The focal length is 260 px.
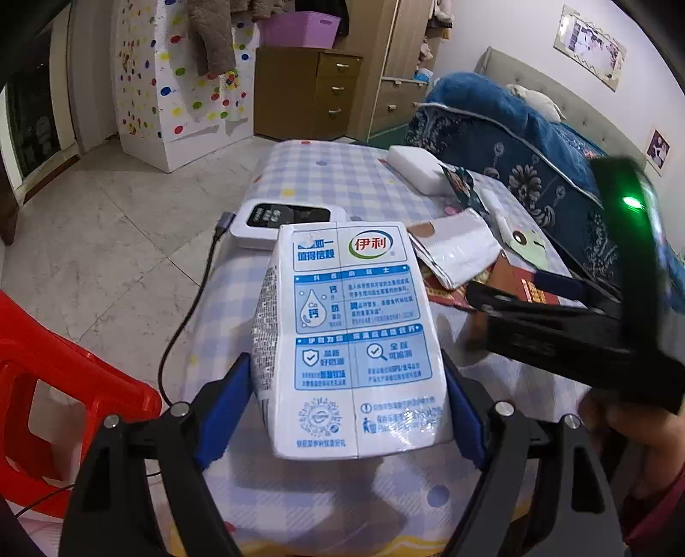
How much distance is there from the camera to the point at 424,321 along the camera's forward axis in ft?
0.34

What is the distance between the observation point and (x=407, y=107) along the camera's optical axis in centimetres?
167.8

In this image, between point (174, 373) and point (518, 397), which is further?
point (174, 373)

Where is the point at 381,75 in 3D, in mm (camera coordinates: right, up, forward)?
(226, 1228, 1137)

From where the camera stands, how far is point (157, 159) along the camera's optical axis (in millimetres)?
1025

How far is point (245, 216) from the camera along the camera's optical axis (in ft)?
0.69

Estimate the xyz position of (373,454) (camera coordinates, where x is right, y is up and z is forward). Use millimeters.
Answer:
(11, -56, 76)

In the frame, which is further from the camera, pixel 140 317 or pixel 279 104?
pixel 279 104

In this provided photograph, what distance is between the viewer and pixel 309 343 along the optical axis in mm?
101

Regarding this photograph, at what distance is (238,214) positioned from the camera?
0.21m

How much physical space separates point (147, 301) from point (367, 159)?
0.71 m

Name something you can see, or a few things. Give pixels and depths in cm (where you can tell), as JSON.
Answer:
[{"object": "checked table", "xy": [326, 180], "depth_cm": 30.0}, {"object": "red stool", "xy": [52, 377]}]

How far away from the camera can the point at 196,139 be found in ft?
3.48

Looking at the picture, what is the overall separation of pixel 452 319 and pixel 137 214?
1.21 m

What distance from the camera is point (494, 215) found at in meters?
0.28

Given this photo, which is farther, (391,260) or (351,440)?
(391,260)

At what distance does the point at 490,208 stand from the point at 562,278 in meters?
0.15

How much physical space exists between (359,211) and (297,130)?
4.195 feet
